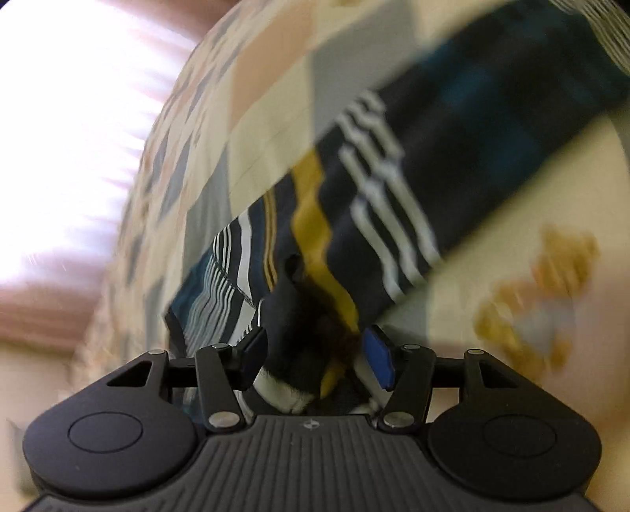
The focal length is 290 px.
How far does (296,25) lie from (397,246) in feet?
1.015

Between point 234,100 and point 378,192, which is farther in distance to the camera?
point 234,100

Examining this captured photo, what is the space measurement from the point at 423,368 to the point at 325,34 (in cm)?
31.9

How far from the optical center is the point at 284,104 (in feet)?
0.871

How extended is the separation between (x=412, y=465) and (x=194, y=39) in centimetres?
183.9

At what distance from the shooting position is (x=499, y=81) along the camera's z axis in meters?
0.107

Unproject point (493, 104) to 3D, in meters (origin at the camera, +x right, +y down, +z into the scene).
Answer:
(0.090, -0.082, 0.111)

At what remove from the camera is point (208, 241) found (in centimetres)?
35.0

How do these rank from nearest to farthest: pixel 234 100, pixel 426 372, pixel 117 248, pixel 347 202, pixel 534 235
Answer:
1. pixel 426 372
2. pixel 534 235
3. pixel 347 202
4. pixel 234 100
5. pixel 117 248

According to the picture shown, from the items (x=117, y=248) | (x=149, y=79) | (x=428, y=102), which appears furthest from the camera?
(x=149, y=79)

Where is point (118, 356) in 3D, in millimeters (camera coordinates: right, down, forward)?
(-607, 276, 737)

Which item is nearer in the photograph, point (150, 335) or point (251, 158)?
point (251, 158)

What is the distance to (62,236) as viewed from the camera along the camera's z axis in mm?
1246

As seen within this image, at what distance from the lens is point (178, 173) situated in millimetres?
546

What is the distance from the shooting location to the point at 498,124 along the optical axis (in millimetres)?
111

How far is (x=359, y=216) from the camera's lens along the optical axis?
164mm

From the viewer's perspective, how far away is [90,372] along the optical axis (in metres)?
0.911

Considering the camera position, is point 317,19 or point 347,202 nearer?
point 347,202

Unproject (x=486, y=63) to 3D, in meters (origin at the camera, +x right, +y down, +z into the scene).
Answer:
(0.097, -0.115, 0.114)

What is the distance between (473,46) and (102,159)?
1733mm

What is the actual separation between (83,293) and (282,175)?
6.301 ft

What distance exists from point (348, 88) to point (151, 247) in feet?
1.819

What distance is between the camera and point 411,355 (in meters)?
0.091
